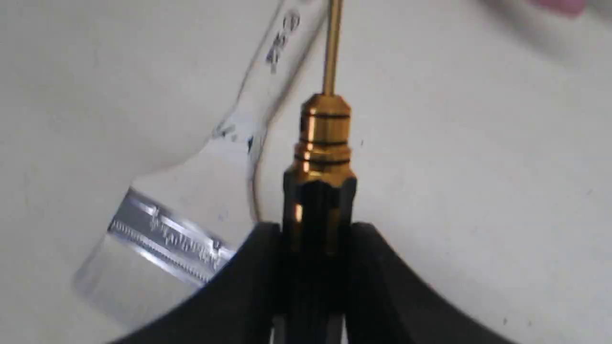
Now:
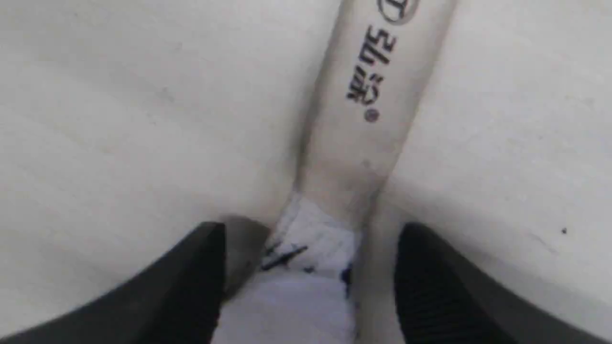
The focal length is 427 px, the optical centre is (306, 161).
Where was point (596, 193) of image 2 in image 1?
[373, 123]
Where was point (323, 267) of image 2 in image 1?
[240, 139]
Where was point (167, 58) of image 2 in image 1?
[196, 49]
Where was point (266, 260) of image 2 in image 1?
[215, 133]
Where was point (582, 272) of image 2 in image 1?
[365, 162]
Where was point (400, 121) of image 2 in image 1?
[284, 75]
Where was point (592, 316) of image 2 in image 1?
[369, 186]
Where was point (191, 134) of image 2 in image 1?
[197, 82]
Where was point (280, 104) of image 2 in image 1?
[240, 73]
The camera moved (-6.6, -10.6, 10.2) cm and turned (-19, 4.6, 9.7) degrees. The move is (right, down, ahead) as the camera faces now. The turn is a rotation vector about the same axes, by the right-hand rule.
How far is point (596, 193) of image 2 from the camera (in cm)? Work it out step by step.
Match in image 1: (373, 123)
Lens distortion: small
Without the rotation = (373, 123) rotated by (19, -4.6, -9.7) degrees = (322, -37)
Shift in x = 322 − 596 = -274 px
Pixels from centre = 322 − 306 = 16 px
Depth = (focal length × move right − pixels from centre × move ahead) / shift = (427 × (-6.6) − 16 × 10.2) / (-274) = (-2818.2 − 163.2) / (-274) = -2981.4 / (-274) = 10.9 cm
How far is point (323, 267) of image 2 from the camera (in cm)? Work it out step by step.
Match in image 1: (240, 139)
Lens distortion: small
Without the rotation = (240, 139) rotated by (19, -4.6, -9.7) degrees = (182, 4)
Shift in y = 4 − 267 = -263 px
Pixels from centre = 4 − 161 = -157 px
Depth = (focal length × move down − pixels from centre × move ahead) / shift = (427 × (-10.6) − (-157) × 10.2) / (-263) = (-4526.2 − (-1601.4)) / (-263) = -2924.8 / (-263) = 11.1 cm
